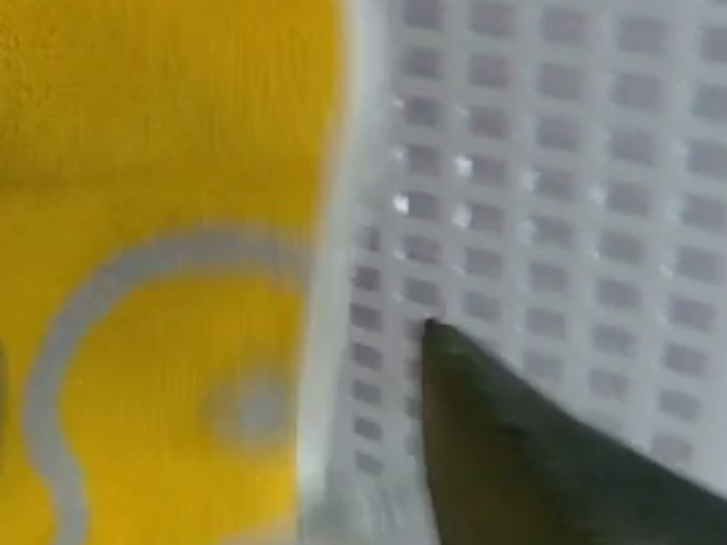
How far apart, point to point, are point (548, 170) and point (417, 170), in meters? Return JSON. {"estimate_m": 0.029}
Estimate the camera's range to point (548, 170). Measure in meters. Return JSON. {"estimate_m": 0.212}
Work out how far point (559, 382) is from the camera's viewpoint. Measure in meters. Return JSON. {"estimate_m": 0.231}
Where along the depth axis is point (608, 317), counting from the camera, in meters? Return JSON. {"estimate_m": 0.220}
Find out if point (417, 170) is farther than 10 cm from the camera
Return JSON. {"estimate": true}
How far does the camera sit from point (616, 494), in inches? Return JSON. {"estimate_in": 3.6}
